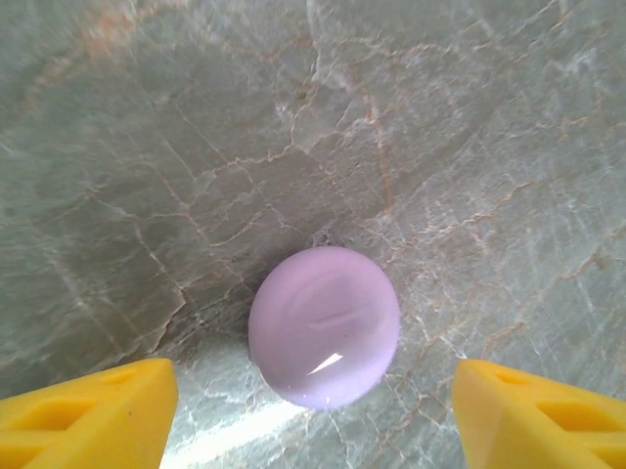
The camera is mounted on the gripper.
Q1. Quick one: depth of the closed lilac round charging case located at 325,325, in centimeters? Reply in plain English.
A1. Estimated at 10.9 centimeters.

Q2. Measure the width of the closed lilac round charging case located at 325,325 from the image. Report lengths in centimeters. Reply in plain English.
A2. It measures about 4.7 centimeters.

